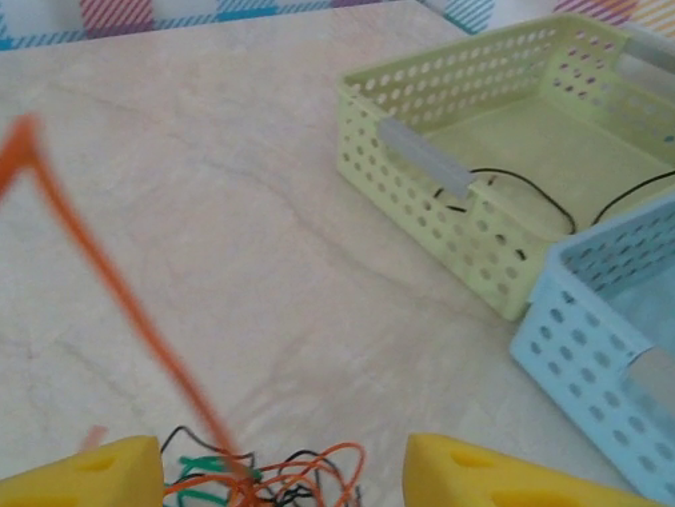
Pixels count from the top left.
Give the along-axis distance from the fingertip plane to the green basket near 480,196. approximately 0.218 meters
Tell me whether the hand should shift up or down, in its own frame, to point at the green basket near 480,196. down
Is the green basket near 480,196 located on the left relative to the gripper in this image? nope
